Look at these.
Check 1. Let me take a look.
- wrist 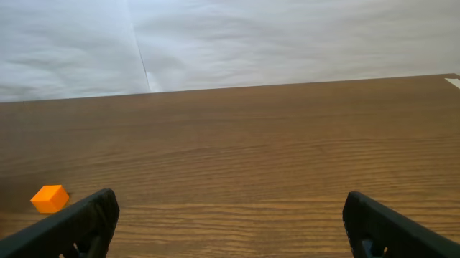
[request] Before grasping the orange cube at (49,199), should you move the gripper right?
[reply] No.
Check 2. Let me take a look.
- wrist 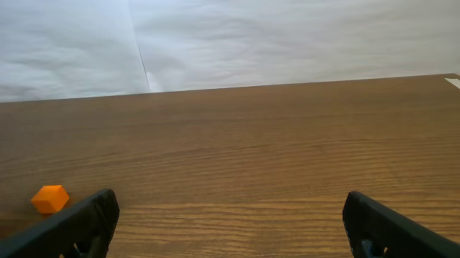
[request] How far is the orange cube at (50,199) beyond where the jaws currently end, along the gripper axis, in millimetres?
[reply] About 151 mm.
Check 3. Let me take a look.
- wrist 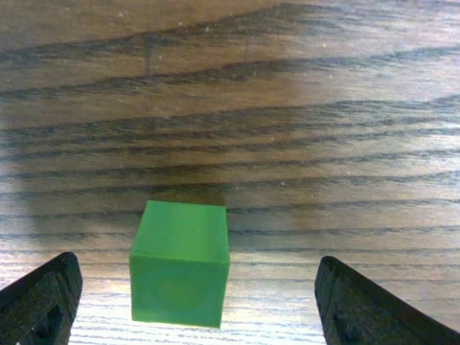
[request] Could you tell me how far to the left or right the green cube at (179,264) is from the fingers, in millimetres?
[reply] Left: 4 mm.
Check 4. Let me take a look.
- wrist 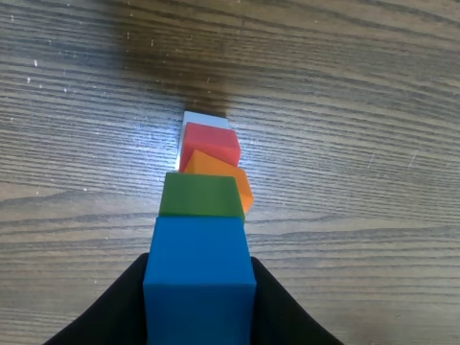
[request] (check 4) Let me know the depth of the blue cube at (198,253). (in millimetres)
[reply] About 79 mm.
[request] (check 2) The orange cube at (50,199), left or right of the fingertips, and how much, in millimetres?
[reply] Left: 239 mm.
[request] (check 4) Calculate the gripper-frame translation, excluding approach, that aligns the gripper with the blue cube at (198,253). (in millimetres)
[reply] Right: 0 mm, up: 19 mm.
